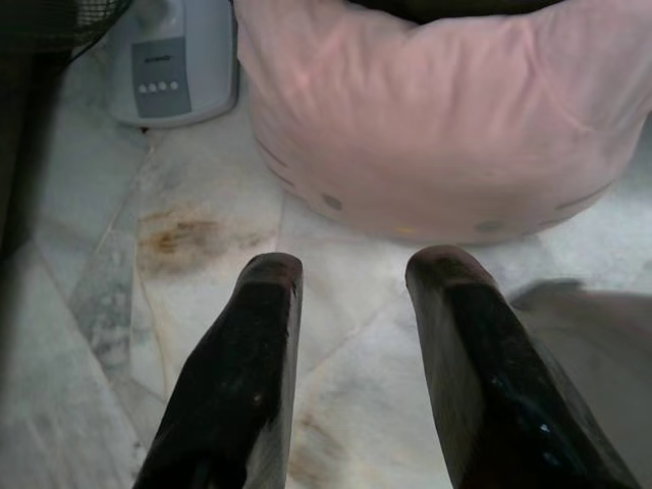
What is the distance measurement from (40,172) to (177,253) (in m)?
0.35

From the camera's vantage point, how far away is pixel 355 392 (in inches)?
22.78

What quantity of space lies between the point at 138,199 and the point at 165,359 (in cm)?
26.1

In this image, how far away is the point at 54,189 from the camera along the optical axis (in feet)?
2.42

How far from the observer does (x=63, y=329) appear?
65.0 centimetres

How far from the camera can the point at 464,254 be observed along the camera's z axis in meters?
0.10

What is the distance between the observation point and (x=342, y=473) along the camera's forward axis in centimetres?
56.5

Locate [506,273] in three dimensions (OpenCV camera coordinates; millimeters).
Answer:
(251, 43, 575)

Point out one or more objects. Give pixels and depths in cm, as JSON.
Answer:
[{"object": "soft pink fabric pillow", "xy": [437, 122], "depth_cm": 36.3}, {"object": "pale marble floor", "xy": [178, 318], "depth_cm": 63.1}]

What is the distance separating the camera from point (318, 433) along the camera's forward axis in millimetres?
576

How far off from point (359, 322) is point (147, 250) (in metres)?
0.35

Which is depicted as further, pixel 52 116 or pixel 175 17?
pixel 52 116

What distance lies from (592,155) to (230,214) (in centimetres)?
47.7

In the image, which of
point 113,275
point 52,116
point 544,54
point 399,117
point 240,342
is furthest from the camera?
point 52,116

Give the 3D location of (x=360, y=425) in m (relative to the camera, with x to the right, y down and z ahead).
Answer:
(0.047, 0.252, 0.571)

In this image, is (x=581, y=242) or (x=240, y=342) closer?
(x=240, y=342)

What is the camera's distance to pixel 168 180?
67.2 centimetres

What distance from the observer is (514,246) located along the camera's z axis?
0.58 metres
